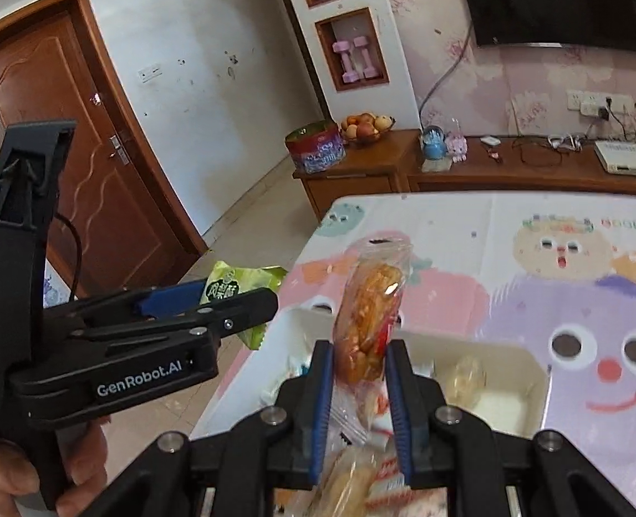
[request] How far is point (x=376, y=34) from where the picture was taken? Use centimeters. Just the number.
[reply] 126.6
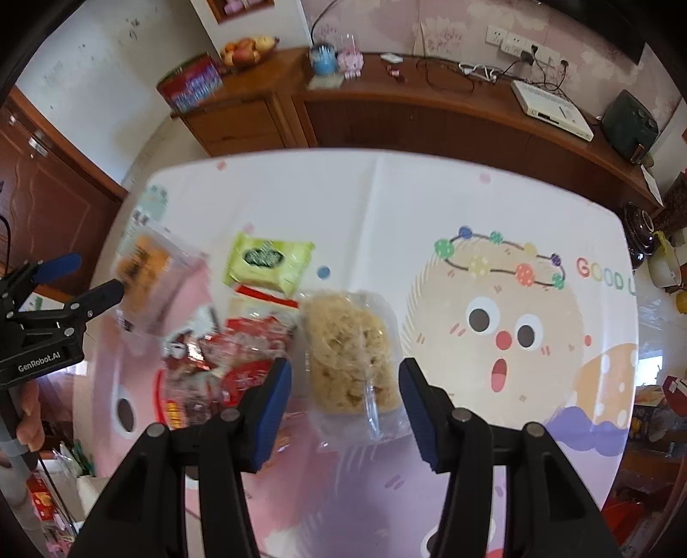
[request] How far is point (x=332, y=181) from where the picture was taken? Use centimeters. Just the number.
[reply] 23.2
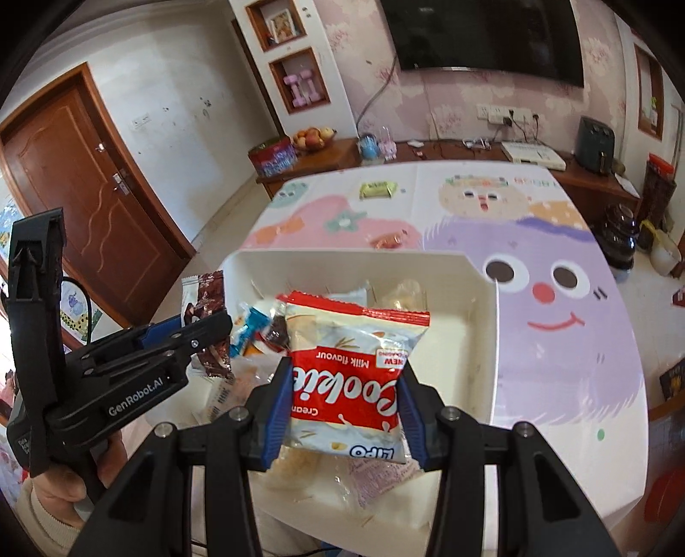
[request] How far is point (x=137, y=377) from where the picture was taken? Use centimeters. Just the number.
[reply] 8.4
